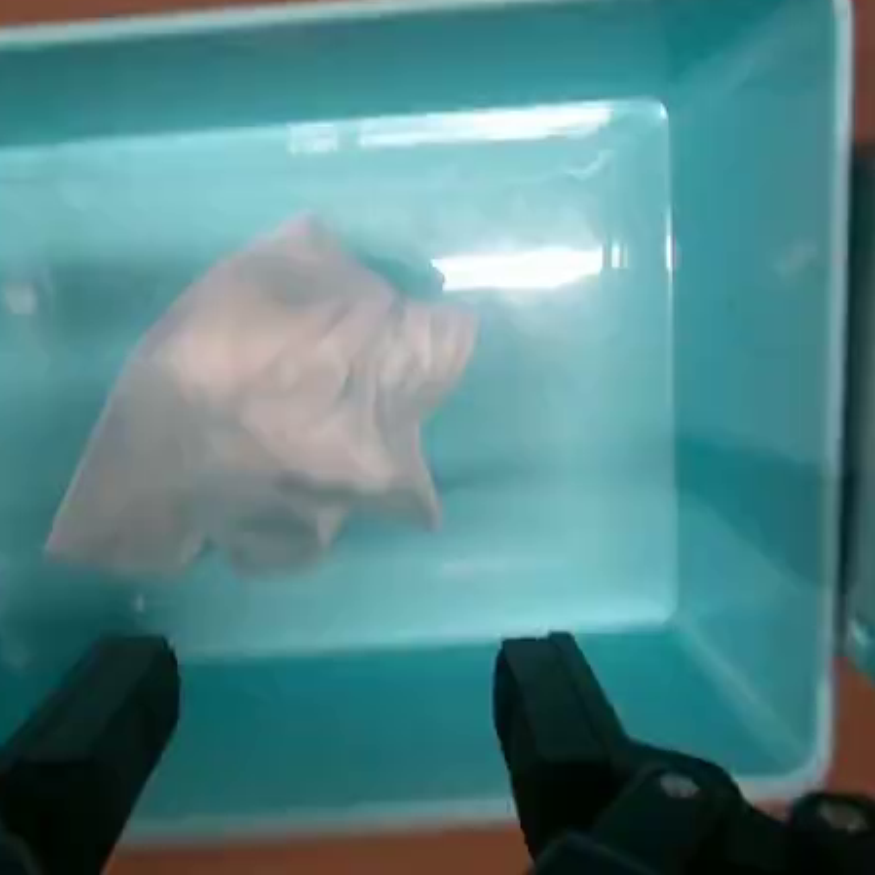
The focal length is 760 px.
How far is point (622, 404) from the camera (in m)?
0.31
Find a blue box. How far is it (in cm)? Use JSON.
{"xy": [610, 154], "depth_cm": 29.1}
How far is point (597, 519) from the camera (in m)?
0.32
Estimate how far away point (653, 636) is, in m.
0.32
